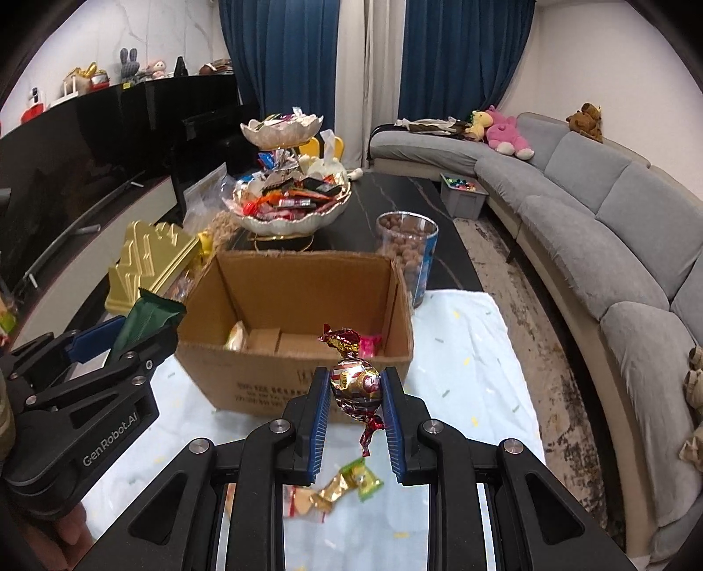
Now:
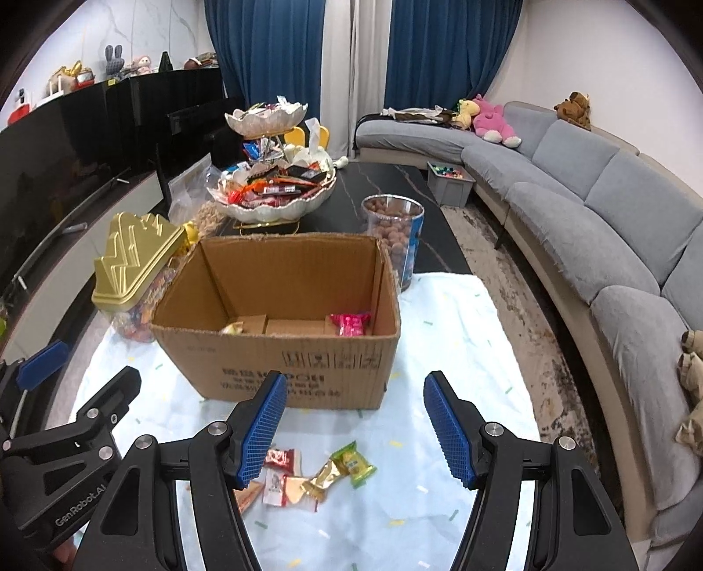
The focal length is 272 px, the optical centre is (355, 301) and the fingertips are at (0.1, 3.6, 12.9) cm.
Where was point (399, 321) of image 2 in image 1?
[412, 343]
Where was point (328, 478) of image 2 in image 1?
[337, 490]
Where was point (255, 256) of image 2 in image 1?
[271, 272]
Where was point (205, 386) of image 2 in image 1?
[219, 398]
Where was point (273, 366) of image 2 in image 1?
[289, 384]
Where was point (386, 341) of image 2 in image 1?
[399, 363]
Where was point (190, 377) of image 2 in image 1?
[204, 389]
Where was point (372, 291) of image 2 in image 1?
[385, 311]
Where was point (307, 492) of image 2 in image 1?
[315, 503]
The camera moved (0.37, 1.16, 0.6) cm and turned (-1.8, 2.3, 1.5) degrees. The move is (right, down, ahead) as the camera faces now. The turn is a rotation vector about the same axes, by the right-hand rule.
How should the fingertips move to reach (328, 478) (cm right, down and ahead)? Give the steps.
Same point in image 1: (337, 490)
Lens distortion: too large to triangulate
Depth ≈ 24.4 cm
Right of the camera ≈ -2.9 cm
Down from the camera ≈ 18.8 cm
From the fingertips = (right, down, depth) - fingertips = (-2.9, 18.8, 24.4) - (0.1, 3.6, 12.9) = (-3.0, 15.2, 11.5) cm
Between the fingers? no
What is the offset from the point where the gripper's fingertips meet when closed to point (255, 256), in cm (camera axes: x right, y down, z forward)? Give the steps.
Same point in image 1: (271, 272)
Lens distortion: small
Corrected for the turn = (271, 272) rotated by (1.8, -2.3, -1.5) degrees = (258, 265)
Parallax in y = 265 - 256 = 9 px, too small to triangulate
Depth ≈ 32.0 cm
Right of the camera ≈ -12.5 cm
Down from the camera ≈ -5.7 cm
From the fingertips = (right, down, depth) - fingertips = (-12.5, -5.7, 32.0) - (0.1, 3.6, 12.9) = (-12.6, -9.3, 19.1) cm
Between the fingers? no
